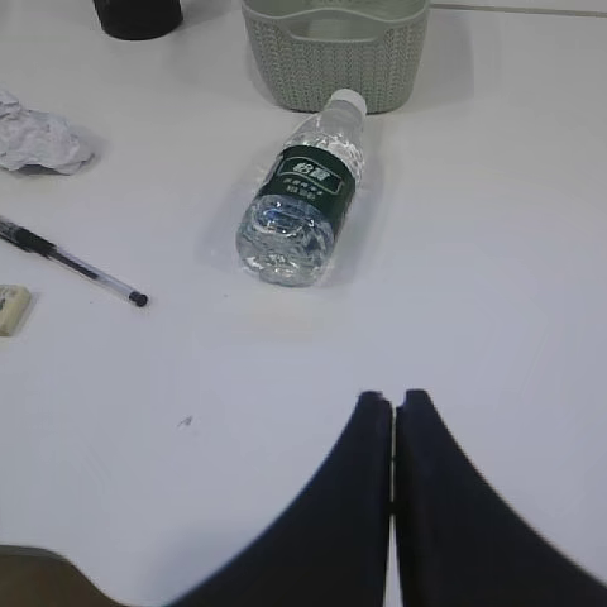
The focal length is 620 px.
Determine whether the gripper is lined up with the bottle to a tolerance of 4 centimeters.
No
What move in the gripper's own frame would carry the fingertips to the basket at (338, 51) (centimeters)?
Left 3.3 centimeters, up 3.4 centimeters, forward 42.3 centimeters
Current distance from fingertips to the eraser (centimeters)?
36.0 centimeters
how far forward along the gripper's axis is the pen relative to the finger tips
I need it in centimeters.
29.9 centimeters
In which lateral direction, left or right, does the pen sit relative to the gripper?
Left
